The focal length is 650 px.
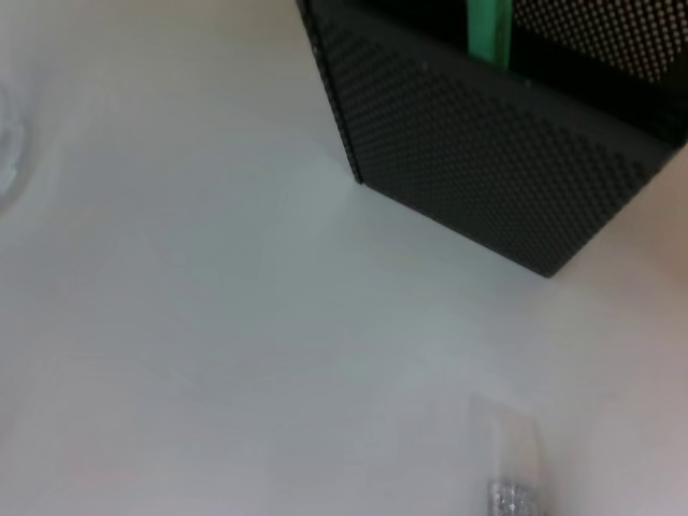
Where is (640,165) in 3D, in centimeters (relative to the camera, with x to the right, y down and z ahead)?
(4.8, -1.6, 11.0)

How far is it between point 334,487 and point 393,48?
0.438ft

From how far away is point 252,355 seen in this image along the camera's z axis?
8.20 inches

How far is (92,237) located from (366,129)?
11.3 cm

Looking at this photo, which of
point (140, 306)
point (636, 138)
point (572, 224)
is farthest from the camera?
point (140, 306)

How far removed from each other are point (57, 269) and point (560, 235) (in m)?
0.163

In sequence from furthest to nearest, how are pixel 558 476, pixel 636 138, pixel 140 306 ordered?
pixel 140 306
pixel 558 476
pixel 636 138

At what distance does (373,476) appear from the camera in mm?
196

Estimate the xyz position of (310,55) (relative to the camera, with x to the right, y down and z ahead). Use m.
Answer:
(-0.014, -0.072, 0.231)

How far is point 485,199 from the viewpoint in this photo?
0.167 meters

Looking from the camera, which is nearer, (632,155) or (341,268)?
(632,155)

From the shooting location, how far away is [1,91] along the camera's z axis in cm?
24.1

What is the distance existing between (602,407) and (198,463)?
123 mm

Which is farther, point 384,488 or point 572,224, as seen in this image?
point 384,488

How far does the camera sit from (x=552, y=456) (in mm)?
192

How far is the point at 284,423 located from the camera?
20.2cm

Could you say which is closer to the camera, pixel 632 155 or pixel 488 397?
pixel 632 155

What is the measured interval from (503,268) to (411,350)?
3.9 centimetres

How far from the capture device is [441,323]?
0.204 meters

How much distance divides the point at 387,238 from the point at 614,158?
0.350 feet

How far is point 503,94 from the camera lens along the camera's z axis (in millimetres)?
110

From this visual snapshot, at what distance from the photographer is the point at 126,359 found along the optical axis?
212mm

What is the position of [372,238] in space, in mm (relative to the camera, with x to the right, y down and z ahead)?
(7, -7, 213)
